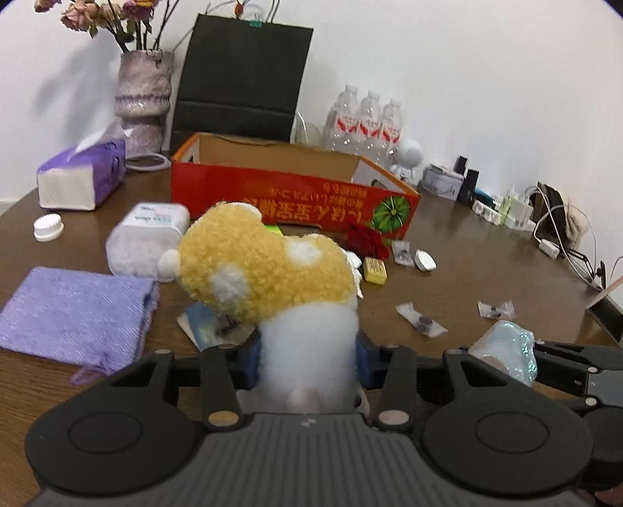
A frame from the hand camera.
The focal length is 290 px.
Q1. Out of the surface at (489, 124) and the surface at (423, 257), which one is the farther away?
A1. the surface at (489, 124)

Q2. Along the viewing direction, how far away is the surface at (502, 159), in millimetres? A rough figure will do. Spell it out.
A2. eight hundred forty-six millimetres

Q3. Can you tell how far the surface at (500, 80) is from the camera, in millimetres? A rough figure will do. Spell it out.
A3. six hundred seventy-nine millimetres

Q4. So how far away from us is the plain white wall located at (448, 70) in this picture, in millimetres? A rough figure will do. Spell it out.
A4. six hundred fifty-three millimetres

